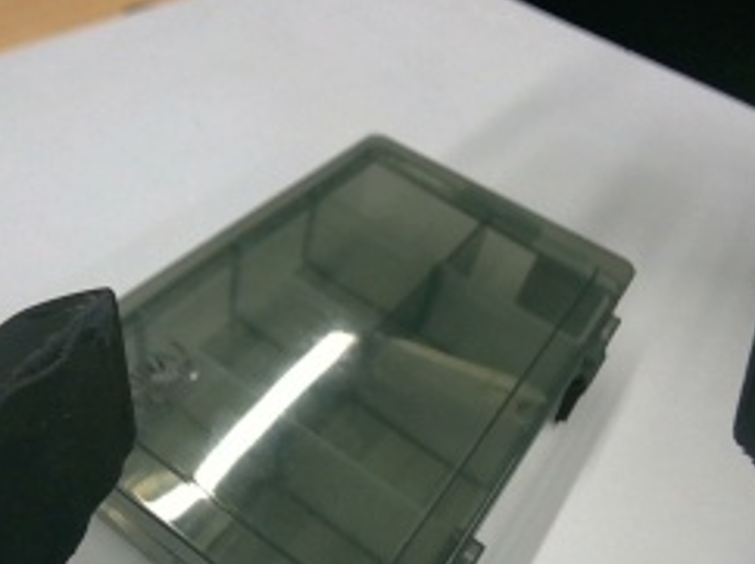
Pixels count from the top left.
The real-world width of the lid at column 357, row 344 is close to 131 millimeters.
